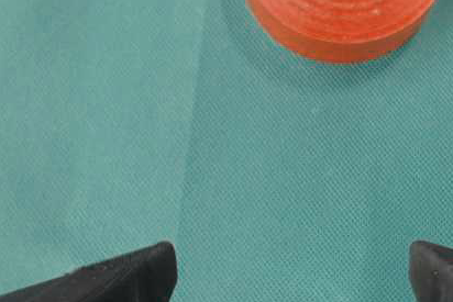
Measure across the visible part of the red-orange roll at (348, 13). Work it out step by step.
True size ≈ 6.1 cm
Edge pixels: (252, 13), (426, 13)
Size in pixels = 426 − 252 = 174 px
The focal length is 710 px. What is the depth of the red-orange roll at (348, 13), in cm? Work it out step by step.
Distance = focal length × true size / size in pixels = 710 × 6.1 / 174 = 24.9 cm
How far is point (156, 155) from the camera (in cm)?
25.3
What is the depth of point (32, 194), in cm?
25.0
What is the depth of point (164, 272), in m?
0.149
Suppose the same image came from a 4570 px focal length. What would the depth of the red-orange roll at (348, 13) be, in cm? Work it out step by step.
Distance = focal length × true size / size in pixels = 4570 × 6.1 / 174 = 160.2 cm
